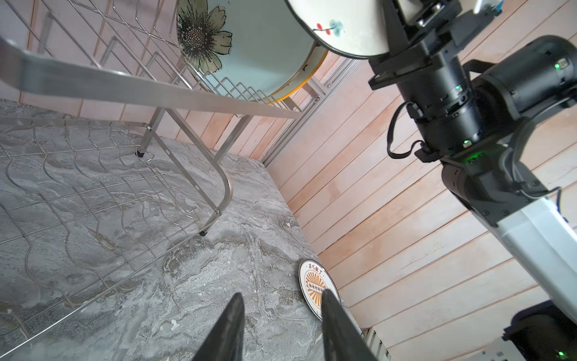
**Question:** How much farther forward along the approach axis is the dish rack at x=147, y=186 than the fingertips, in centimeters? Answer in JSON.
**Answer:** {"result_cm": 32}

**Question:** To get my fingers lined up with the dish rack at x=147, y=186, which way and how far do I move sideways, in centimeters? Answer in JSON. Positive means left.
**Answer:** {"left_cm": 29}

